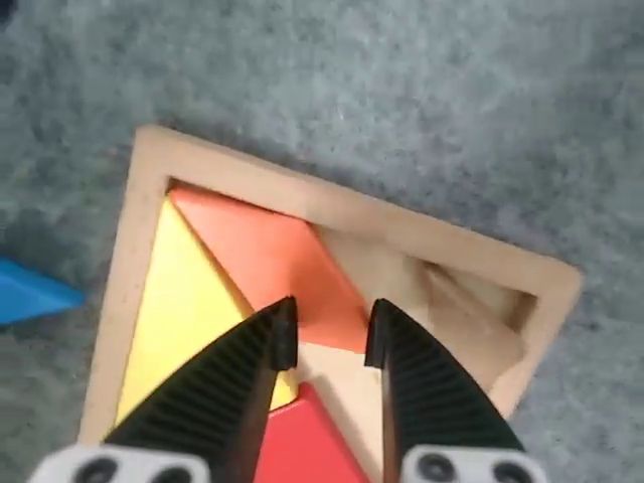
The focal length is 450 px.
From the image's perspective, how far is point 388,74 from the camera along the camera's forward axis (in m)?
0.114

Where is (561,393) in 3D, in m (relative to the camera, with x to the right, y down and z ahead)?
(0.072, 0.048, 0.143)

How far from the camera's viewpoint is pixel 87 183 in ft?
0.403

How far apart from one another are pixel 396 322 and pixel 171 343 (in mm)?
64

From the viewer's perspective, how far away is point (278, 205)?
0.116 metres

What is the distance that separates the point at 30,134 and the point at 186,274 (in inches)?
2.14

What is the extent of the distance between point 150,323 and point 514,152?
0.356 feet

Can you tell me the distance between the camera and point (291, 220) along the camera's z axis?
0.116 m

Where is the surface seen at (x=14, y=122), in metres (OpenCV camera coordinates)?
(-0.083, -0.031, 0.118)

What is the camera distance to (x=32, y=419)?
14.7 centimetres

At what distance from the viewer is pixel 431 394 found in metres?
0.091

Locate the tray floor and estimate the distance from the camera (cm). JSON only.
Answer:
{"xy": [452, 298], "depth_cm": 12.4}

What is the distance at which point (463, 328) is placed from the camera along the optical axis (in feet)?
0.408

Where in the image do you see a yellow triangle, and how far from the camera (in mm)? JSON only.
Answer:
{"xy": [178, 302], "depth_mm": 124}

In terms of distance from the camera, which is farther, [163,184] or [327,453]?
[327,453]

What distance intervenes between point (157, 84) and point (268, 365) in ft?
0.247

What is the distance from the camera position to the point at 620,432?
0.147 m

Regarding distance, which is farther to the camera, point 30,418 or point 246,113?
point 30,418

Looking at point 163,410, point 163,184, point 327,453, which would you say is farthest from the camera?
point 327,453
